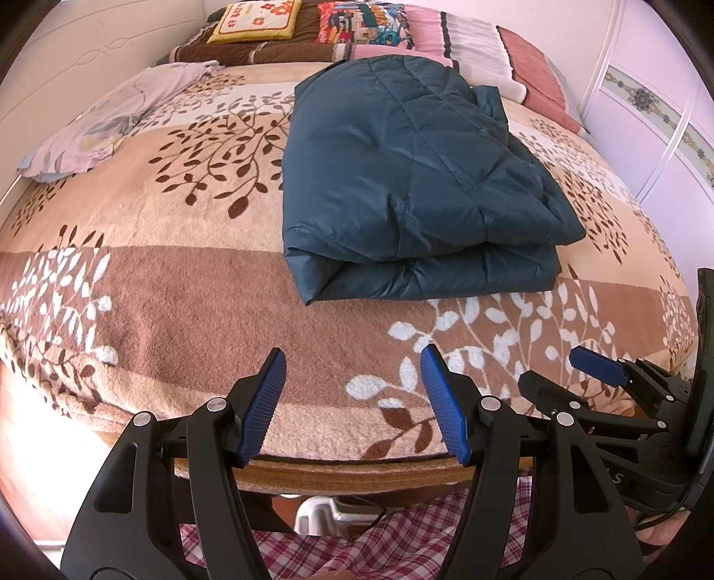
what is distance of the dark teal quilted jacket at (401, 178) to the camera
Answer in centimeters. Around 16.4 centimeters
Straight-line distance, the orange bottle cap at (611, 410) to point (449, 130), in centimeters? I can't answer that: there isn't an orange bottle cap in the photo.
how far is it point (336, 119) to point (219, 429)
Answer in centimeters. Around 21.7 centimeters
